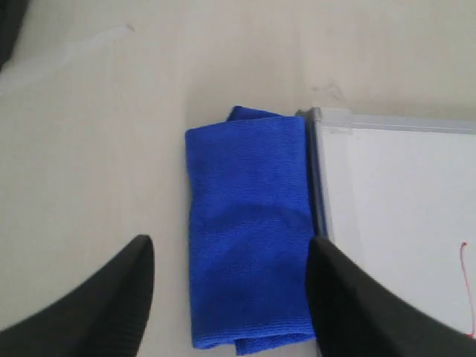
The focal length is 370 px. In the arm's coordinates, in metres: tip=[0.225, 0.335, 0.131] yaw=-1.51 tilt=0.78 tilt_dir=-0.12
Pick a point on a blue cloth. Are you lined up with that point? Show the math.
Blue cloth: pixel (245, 171)
Where the gripper would land if lowered vertically: (198, 287)
Offset right in the image ≈ 0.027 m
Offset up in the image ≈ 0.074 m
Image right, in the arm's axes = (cos(yaw), sin(yaw)) = (cos(-1.51), sin(-1.51)) = (0.061, -0.998)
Image up, in the arm's axes = (-sin(yaw), cos(yaw)) = (0.998, 0.061)
Move = offset right × image right + offset up × image up = 0.027 × (0.061, -0.998) + 0.074 × (0.998, 0.061) = (0.075, -0.022) m
Target = tip + move = (0.225, 0.335) + (0.075, -0.022) = (0.300, 0.313) m
Length of the move = √(0.075² + (-0.022)²) = 0.078 m
Lined up (within 0.02 m)? 0.078 ≥ 0.02, so no
